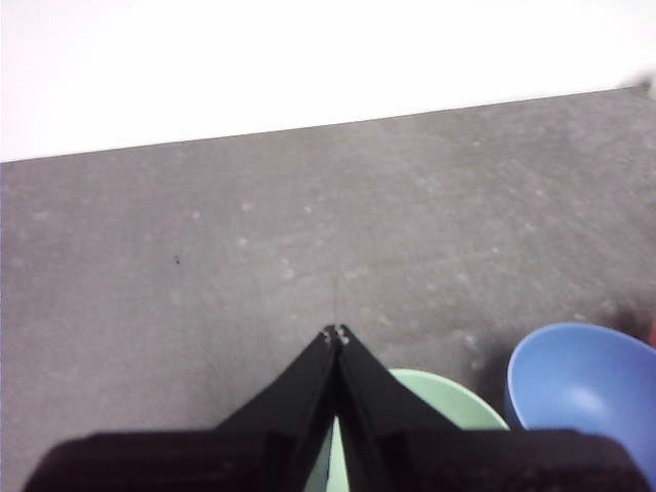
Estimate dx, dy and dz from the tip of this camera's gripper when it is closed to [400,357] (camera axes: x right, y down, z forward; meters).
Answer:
(0.063, 0.081, 0.319)

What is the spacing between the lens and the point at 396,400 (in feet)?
0.289

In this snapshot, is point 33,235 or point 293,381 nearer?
point 293,381

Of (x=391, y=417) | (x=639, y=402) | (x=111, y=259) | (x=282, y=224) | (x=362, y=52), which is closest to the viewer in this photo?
(x=391, y=417)

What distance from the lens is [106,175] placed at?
68.3 centimetres

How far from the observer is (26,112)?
2.188 ft

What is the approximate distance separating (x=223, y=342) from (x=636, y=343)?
363 mm

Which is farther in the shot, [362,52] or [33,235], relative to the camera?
[362,52]

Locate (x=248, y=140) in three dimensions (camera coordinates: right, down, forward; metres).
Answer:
(-0.145, -0.176, 0.774)

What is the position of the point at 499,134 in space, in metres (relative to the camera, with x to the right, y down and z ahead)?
(0.286, -0.196, 0.815)

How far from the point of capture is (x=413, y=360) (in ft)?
1.474

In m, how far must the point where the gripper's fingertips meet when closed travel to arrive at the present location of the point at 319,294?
0.381

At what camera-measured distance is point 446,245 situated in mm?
584

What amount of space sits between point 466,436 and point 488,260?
535 mm

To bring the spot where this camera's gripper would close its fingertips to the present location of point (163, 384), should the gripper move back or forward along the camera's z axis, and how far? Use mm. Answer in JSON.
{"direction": "forward", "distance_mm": 289}

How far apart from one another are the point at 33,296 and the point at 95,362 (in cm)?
12.7

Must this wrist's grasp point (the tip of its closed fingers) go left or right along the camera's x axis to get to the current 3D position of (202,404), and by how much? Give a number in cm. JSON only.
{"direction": "left", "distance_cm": 11.6}

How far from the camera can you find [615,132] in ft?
2.734

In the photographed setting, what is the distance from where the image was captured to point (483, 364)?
0.448m

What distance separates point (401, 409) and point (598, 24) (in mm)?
1012

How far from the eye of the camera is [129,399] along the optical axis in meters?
0.409

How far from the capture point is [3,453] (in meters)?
0.369

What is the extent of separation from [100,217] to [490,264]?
495 mm

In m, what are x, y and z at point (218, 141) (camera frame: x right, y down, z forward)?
(-0.193, -0.173, 0.768)

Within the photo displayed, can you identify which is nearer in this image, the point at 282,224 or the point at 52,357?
the point at 52,357

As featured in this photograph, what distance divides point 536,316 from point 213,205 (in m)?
0.424

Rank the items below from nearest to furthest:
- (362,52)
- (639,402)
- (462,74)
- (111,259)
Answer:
(639,402), (111,259), (362,52), (462,74)
